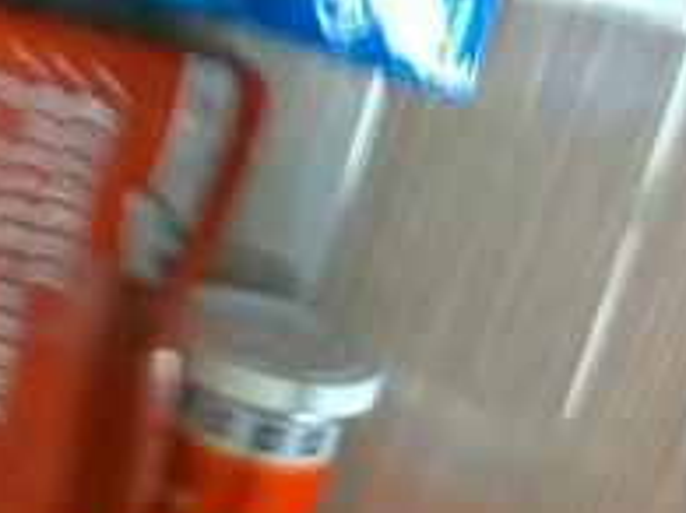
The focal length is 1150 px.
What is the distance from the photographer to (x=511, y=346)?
20.4 centimetres

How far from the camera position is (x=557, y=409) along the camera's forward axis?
212 mm

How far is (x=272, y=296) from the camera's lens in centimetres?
18.4

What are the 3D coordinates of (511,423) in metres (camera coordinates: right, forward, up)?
(0.029, 0.209, -0.029)

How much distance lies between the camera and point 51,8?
0.485 ft

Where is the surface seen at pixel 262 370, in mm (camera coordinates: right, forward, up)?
(-11, 156, -15)

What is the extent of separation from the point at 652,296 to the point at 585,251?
0.017m

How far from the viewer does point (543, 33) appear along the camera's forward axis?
7.30 inches

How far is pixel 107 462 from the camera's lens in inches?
6.52

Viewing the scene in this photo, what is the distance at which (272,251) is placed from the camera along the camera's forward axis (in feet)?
0.599

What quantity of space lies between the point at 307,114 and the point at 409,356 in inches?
1.86

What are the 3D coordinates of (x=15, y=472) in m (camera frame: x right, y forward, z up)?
(-0.047, 0.162, -0.031)

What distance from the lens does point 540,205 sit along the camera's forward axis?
196 millimetres

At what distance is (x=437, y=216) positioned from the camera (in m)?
0.190
